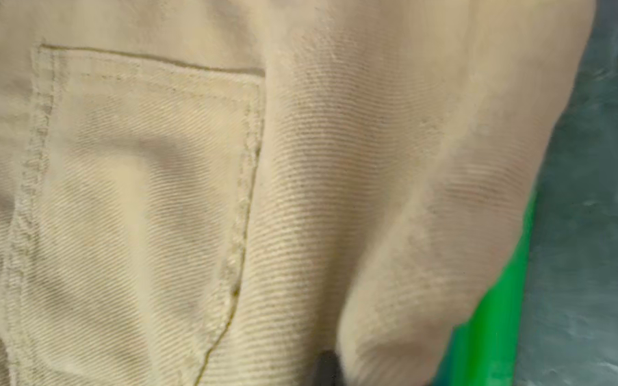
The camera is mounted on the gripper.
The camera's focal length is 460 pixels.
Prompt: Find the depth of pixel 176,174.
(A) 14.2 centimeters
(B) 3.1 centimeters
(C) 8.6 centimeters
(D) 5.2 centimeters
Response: (A)

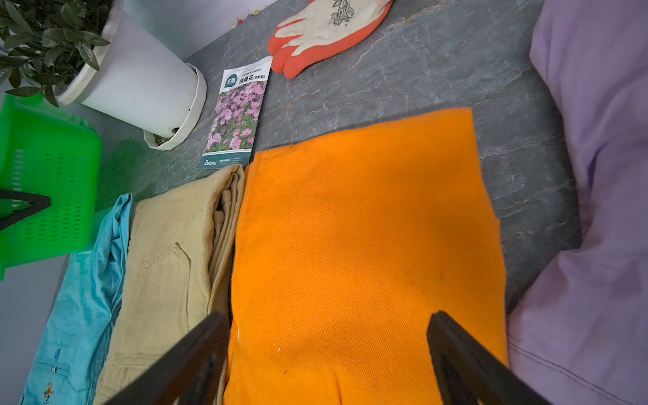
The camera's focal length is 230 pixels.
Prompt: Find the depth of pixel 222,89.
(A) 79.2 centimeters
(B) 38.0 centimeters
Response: (B)

